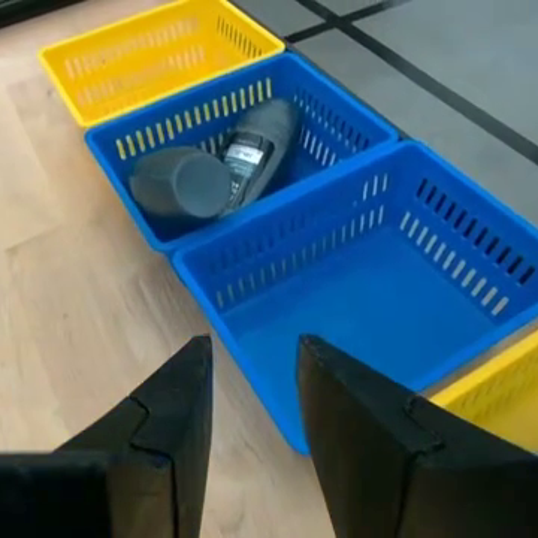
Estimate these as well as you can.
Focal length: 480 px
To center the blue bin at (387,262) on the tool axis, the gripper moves 0.097 m right and 0.039 m down.
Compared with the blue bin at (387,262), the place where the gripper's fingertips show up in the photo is lower.
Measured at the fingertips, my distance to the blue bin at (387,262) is 0.203 m.
